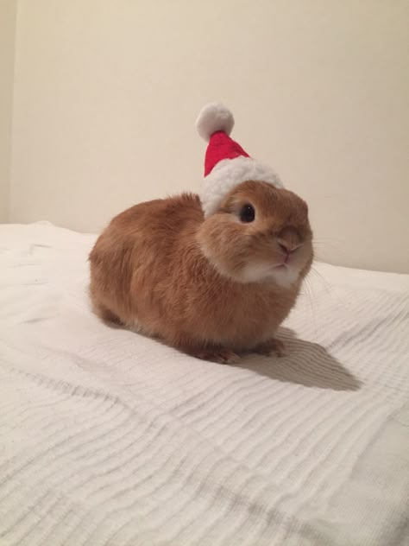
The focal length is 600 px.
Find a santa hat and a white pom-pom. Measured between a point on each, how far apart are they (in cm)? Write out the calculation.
Santa hat: at (225, 159), depth ≈ 58.8 cm
White pom-pom: at (214, 120), depth ≈ 62.0 cm
Offset across the image ≈ 4.8 cm
Depth offset = 62.0 - 58.8 = 3.2 cm
Distance = √(offset across the image² + depth offset²) = √(4.8² + 3.2²) = 5.8 cm
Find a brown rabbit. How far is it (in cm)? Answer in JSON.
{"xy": [205, 268], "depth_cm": 54.9}
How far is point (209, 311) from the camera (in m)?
0.55
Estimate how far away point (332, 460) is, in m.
0.41
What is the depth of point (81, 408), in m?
0.46
